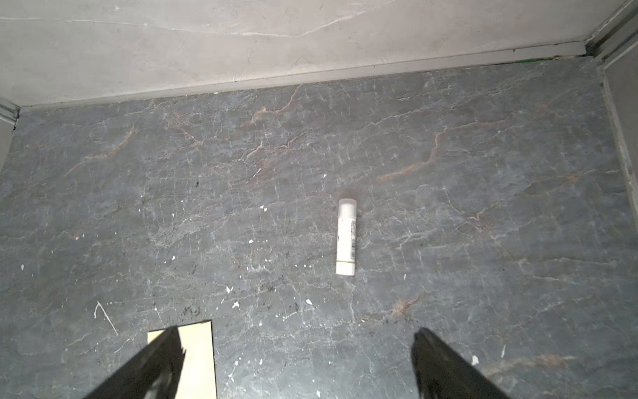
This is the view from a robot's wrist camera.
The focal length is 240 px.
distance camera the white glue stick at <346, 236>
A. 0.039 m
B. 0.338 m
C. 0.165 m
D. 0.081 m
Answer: B
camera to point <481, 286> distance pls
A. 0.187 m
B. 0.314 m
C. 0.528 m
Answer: B
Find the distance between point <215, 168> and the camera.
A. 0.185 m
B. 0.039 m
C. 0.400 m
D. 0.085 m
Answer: C
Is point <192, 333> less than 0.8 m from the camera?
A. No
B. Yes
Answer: B
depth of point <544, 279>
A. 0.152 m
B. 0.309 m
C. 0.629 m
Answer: B
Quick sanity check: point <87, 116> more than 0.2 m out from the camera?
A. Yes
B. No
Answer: A
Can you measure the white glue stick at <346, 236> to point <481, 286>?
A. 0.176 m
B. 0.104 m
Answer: A
